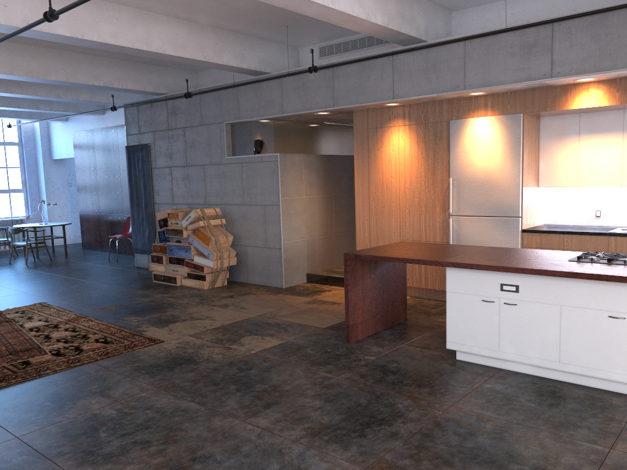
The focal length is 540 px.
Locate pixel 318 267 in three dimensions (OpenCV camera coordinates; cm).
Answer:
(-32, 35, 936)

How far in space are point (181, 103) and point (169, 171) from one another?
130 cm

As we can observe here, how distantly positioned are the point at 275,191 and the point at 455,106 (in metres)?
3.10

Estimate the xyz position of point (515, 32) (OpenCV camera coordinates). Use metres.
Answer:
(1.97, -2.37, 5.97)

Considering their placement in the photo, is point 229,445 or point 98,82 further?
point 98,82

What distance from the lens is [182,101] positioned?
32.2ft

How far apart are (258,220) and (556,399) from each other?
584 centimetres

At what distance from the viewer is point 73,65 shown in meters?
9.17

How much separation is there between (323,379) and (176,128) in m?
6.91

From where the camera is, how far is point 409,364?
5.03 meters

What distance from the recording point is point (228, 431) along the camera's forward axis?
378 cm

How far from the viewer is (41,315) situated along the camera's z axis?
728cm

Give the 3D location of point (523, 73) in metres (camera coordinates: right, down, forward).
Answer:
(2.06, -1.91, 5.97)

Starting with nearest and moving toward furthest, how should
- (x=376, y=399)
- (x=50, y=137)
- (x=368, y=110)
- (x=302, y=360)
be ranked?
(x=376, y=399)
(x=302, y=360)
(x=368, y=110)
(x=50, y=137)

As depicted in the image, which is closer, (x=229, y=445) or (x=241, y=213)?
(x=229, y=445)

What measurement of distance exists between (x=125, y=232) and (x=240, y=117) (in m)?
5.47

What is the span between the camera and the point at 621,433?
3.59 m

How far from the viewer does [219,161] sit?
9.37 m

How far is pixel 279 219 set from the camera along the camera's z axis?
861cm

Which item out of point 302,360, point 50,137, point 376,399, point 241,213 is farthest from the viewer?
point 50,137

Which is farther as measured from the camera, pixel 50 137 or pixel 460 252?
pixel 50 137

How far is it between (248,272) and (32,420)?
5.31 meters

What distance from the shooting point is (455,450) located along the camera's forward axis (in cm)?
343
